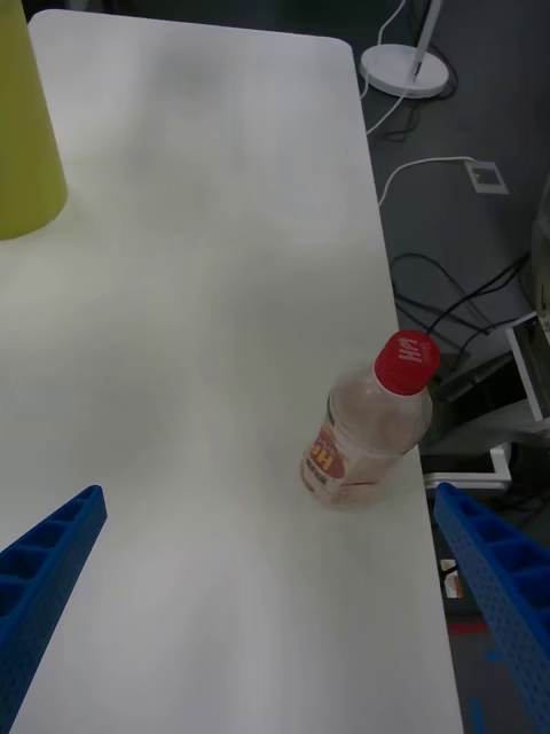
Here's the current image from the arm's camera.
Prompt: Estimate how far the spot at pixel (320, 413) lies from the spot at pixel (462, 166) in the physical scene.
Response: The spot at pixel (462, 166) and the spot at pixel (320, 413) are 1908 mm apart.

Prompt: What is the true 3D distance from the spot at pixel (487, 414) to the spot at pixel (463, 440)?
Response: The straight-line distance between the spot at pixel (487, 414) and the spot at pixel (463, 440) is 90 mm.

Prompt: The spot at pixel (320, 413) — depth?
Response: The distance from the camera to the spot at pixel (320, 413) is 457 mm.

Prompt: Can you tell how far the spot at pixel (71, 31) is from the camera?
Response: Looking through the camera, the spot at pixel (71, 31) is about 815 mm away.

